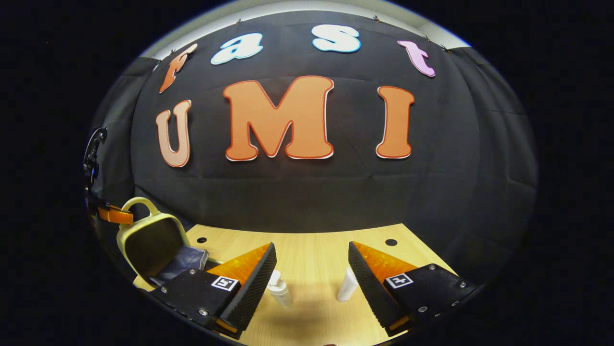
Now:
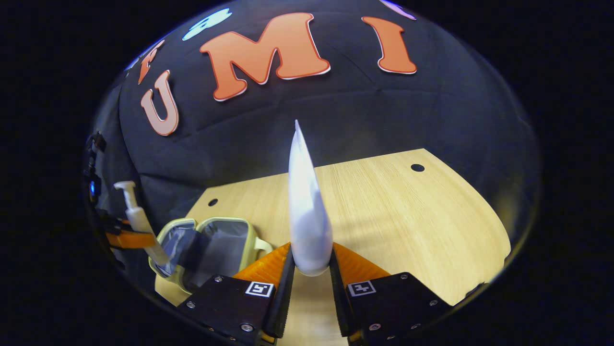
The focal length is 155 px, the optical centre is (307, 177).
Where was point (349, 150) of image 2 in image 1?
[333, 223]
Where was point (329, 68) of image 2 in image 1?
[331, 153]
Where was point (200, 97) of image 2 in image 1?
[213, 147]
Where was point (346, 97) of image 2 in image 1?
[340, 181]
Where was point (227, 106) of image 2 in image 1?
[236, 167]
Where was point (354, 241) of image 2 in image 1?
[324, 299]
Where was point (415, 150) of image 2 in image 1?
[393, 225]
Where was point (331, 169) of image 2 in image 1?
[315, 238]
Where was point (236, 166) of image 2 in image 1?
[230, 217]
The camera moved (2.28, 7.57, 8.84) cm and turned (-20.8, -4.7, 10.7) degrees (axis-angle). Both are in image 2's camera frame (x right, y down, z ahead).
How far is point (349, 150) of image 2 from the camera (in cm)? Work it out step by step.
In image 1: (333, 223)
Lens distortion: too large to triangulate
Depth by eye ≈ 56.9 cm
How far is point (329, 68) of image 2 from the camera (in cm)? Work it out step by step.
In image 1: (331, 153)
Lens distortion: too large to triangulate
Depth by eye ≈ 33.5 cm
